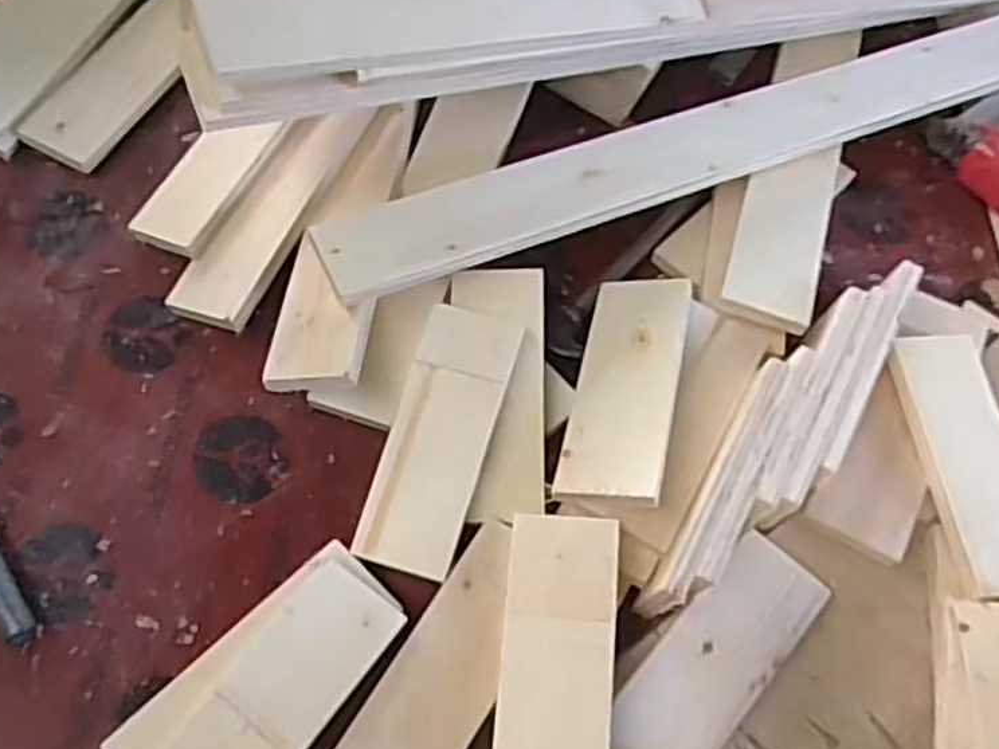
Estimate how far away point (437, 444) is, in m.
0.62
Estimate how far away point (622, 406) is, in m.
0.63
